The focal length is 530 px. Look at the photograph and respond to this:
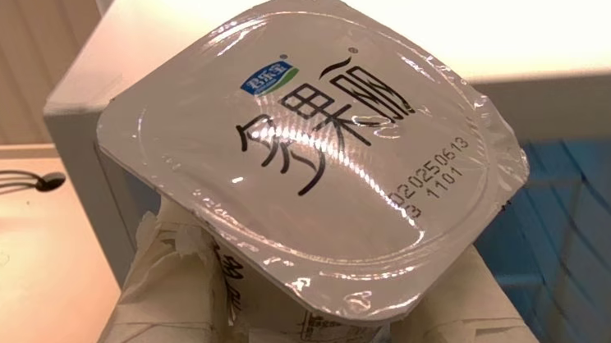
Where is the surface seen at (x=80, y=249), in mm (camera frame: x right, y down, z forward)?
(-371, 128, 841)

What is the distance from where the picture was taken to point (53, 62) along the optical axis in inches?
36.83

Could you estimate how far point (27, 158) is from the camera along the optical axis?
1046 millimetres

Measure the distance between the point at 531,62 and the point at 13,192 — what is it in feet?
3.211

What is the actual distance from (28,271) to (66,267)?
0.209 ft

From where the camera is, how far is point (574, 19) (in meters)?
0.293

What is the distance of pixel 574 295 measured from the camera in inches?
17.15

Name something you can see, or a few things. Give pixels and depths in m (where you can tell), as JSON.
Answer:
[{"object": "cup", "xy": [312, 160]}, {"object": "mini fridge", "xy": [402, 3], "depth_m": 0.332}]

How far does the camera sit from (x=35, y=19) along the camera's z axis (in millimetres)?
882

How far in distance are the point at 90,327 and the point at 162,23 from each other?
1.756 ft

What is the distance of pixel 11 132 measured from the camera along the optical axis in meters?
1.034

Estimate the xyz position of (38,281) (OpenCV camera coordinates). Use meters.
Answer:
(-0.419, 0.172, 0.791)

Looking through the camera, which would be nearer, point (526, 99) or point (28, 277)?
point (526, 99)

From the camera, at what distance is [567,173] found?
42.9 cm

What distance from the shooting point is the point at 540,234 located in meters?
0.487

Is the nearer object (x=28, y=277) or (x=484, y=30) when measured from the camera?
(x=484, y=30)

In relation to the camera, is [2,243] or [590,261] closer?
[590,261]

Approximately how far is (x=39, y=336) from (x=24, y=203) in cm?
33.0
